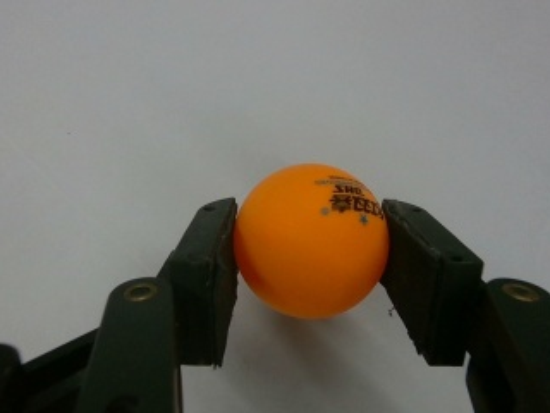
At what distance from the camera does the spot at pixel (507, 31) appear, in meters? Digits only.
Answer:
0.202
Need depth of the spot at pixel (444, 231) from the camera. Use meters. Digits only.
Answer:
0.079
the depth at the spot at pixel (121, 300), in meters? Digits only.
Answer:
0.066
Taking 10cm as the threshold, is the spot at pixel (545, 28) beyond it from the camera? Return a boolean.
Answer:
true
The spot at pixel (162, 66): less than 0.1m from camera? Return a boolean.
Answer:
false
